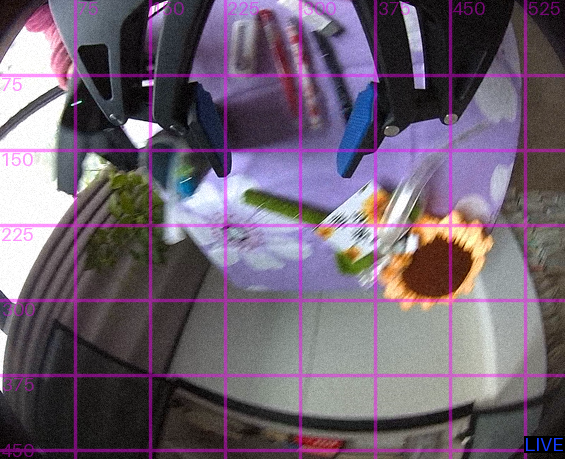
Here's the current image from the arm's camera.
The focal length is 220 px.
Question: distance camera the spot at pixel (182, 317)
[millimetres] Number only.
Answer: 827

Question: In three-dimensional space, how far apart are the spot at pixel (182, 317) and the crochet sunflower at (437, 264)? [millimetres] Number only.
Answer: 939

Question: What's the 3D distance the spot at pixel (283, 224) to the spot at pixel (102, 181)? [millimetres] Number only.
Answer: 672

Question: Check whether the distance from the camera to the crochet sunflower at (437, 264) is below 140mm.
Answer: no

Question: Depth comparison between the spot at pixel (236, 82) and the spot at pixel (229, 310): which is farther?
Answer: spot at pixel (229, 310)

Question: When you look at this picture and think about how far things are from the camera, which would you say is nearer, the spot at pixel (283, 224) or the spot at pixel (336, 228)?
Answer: spot at pixel (336, 228)

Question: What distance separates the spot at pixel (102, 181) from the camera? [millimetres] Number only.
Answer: 550

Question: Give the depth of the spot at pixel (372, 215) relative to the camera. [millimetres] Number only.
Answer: 260

